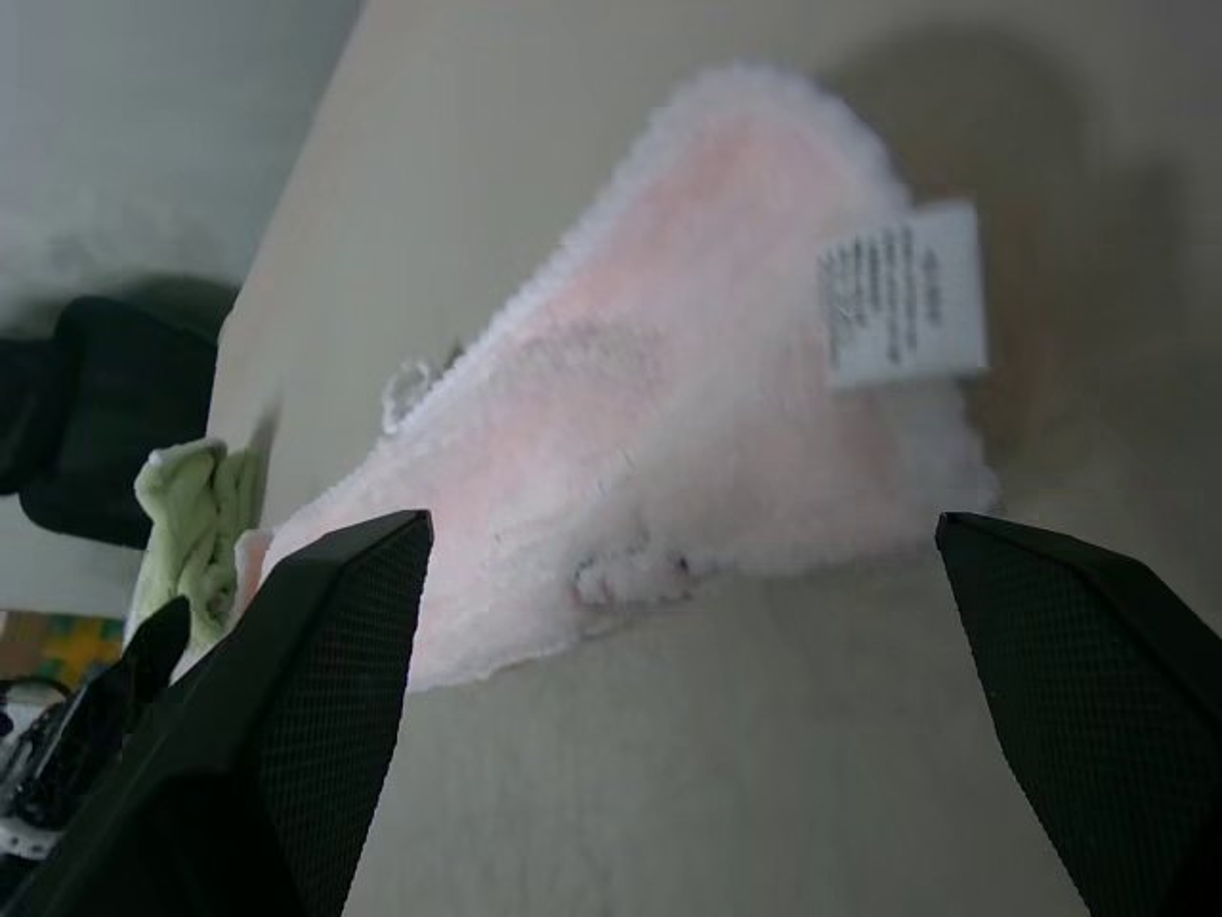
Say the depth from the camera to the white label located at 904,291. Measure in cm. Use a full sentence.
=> The distance from the camera to the white label located at 904,291 is 10.2 centimeters.
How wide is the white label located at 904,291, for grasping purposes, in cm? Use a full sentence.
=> The estimated width of the white label located at 904,291 is 2.2 centimeters.
